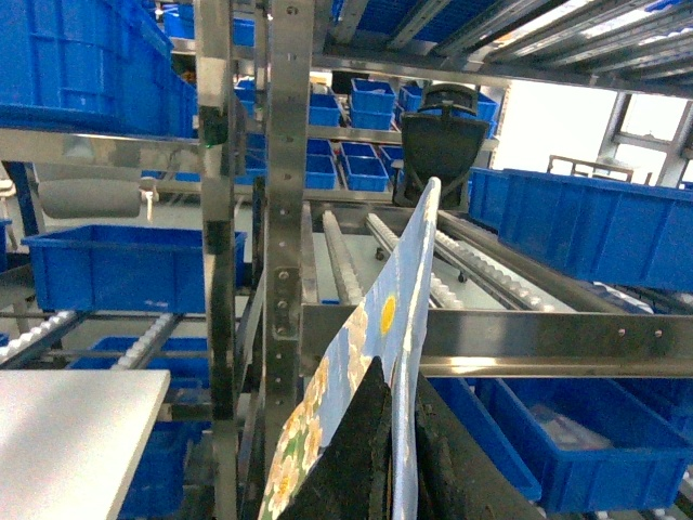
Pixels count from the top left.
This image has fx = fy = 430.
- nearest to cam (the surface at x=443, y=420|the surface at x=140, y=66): surface at x=443, y=420
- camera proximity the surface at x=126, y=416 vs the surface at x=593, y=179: surface at x=126, y=416
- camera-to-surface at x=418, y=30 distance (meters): 1.02
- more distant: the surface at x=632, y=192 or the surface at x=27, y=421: surface at x=632, y=192
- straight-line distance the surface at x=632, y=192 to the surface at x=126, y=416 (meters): 0.83
